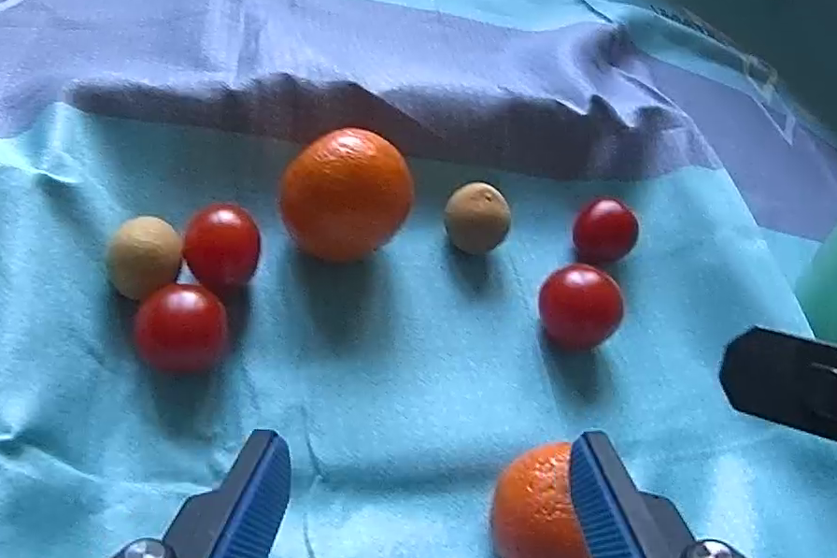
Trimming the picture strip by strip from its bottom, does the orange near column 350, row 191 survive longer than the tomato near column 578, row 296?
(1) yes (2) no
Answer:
1
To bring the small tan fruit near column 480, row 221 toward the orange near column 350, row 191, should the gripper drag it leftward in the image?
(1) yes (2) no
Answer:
1
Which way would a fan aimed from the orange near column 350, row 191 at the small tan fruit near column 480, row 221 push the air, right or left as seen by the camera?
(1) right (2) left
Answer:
1
